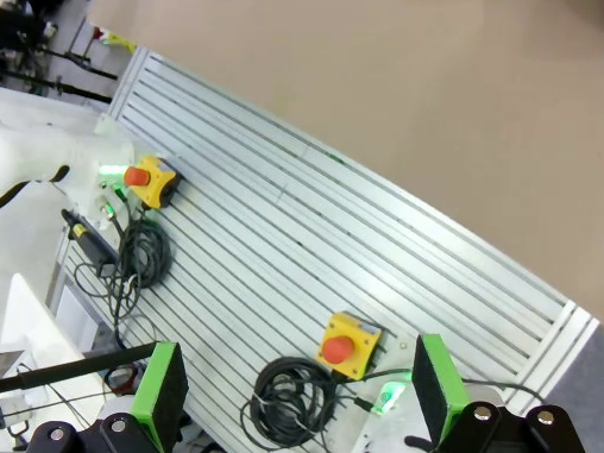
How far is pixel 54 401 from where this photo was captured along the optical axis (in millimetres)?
900

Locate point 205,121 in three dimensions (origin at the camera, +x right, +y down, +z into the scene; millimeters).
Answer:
(-188, -203, 809)

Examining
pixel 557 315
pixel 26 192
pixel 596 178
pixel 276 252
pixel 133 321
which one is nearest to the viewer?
pixel 596 178

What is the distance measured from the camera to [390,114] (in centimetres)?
50.4

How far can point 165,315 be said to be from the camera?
0.850m

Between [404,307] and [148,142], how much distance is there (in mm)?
625

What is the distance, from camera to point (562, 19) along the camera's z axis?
1.319 feet

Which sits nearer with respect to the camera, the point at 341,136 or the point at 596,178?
the point at 596,178

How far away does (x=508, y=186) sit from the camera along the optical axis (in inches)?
17.40

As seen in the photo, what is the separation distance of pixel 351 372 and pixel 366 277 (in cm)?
14.7

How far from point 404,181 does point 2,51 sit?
11.748ft

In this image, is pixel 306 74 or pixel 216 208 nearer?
pixel 306 74

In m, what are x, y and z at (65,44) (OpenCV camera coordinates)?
(-1.523, -1.180, 2.331)

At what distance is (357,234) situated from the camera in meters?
0.667

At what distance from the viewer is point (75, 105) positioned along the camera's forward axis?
2070 millimetres

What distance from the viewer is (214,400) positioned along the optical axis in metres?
0.795

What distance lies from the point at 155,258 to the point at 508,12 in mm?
746

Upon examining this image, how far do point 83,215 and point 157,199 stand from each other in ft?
0.727

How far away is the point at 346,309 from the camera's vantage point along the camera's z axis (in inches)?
26.55

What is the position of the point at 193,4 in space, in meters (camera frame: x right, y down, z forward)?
(-0.183, -0.378, 0.651)

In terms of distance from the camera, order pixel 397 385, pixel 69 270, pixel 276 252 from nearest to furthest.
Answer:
pixel 397 385
pixel 276 252
pixel 69 270

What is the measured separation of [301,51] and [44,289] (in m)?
2.265
